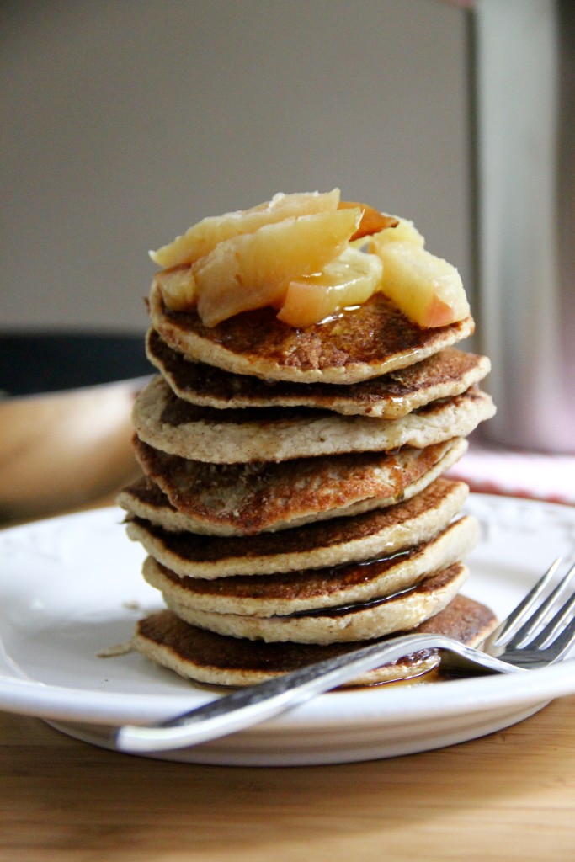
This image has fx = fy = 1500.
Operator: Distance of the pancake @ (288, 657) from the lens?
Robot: Around 0.42 m.
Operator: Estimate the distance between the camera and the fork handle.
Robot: The fork handle sits about 0.34 m away.
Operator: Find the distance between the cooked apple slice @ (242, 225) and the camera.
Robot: 0.43 m, roughly.
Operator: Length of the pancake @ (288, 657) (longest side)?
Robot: 0.10 m or so.
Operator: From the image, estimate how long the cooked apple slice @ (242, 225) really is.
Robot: It's about 0.06 m long.
